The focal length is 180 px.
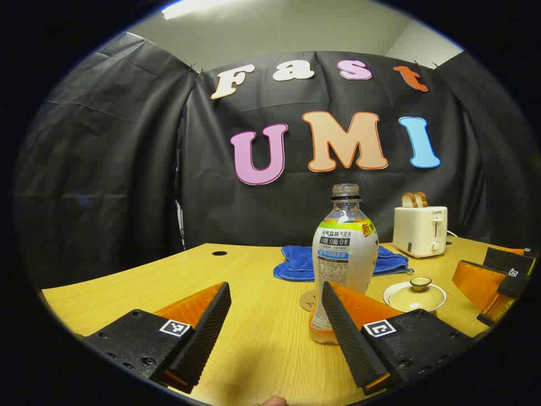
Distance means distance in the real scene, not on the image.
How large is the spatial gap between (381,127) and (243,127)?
0.639 meters

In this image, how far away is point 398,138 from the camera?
0.604 meters

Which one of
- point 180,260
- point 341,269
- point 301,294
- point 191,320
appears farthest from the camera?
point 180,260

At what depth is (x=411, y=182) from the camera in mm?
588

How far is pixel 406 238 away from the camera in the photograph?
41.2cm

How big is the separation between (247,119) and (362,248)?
33.13 inches

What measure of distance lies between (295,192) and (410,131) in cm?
64.8

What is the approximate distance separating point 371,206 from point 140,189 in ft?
3.004

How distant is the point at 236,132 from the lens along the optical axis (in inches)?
30.95

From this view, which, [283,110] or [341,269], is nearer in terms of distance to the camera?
[341,269]

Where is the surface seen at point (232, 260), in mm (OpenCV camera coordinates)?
(-114, 192, 501)

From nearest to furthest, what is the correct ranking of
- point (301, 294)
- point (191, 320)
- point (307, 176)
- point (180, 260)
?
point (191, 320) → point (301, 294) → point (180, 260) → point (307, 176)

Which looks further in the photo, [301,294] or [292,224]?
[292,224]

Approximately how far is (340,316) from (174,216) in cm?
75.8

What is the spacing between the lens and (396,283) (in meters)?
0.247

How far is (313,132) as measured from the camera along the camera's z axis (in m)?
0.696

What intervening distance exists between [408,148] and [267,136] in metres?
0.641

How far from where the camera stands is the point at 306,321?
188 millimetres

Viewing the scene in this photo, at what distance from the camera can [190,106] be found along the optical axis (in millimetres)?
756

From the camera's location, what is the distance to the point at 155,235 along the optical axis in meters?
0.600

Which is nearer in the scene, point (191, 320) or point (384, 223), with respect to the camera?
point (191, 320)

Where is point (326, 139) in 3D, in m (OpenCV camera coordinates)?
(0.228, -0.301, 0.681)

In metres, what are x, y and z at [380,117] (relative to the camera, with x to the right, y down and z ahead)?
(0.496, -0.455, 0.626)
